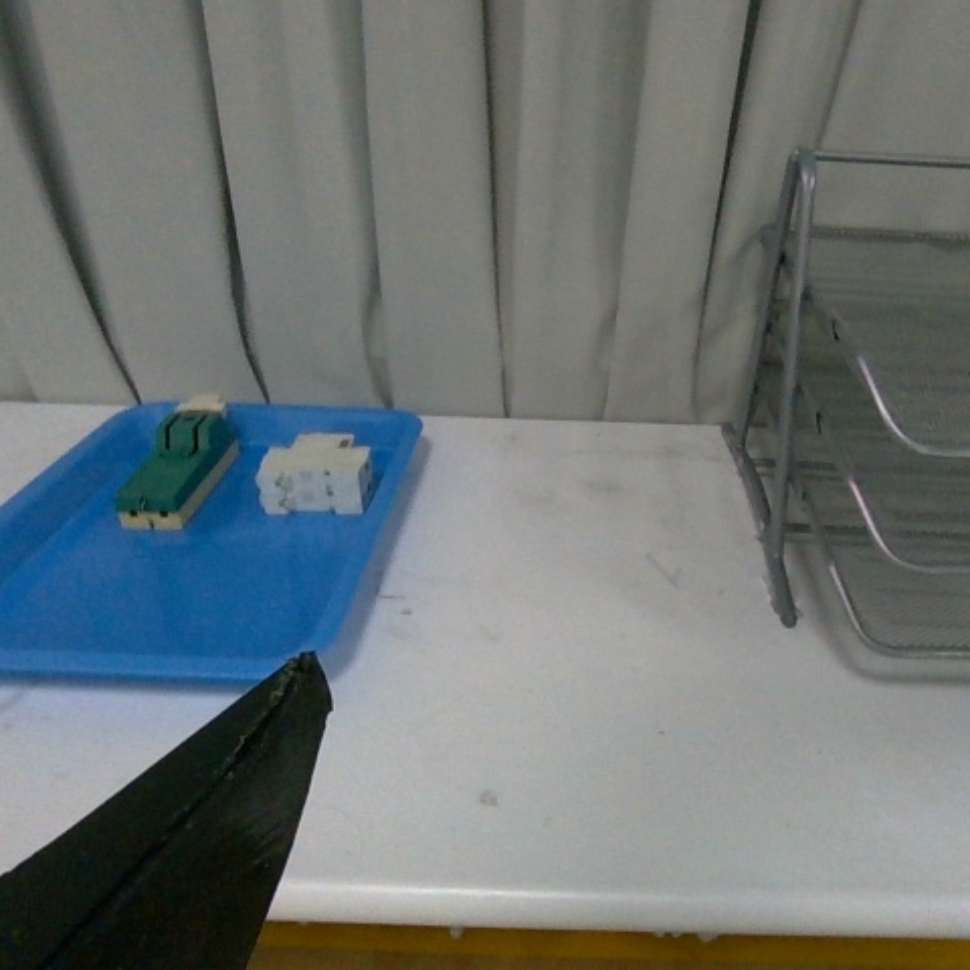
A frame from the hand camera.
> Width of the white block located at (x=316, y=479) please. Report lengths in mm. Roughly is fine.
84 mm
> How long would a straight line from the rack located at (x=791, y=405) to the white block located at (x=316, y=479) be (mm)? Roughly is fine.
342 mm
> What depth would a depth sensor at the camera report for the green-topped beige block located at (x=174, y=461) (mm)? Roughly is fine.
620 mm
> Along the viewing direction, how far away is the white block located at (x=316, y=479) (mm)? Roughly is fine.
596 mm
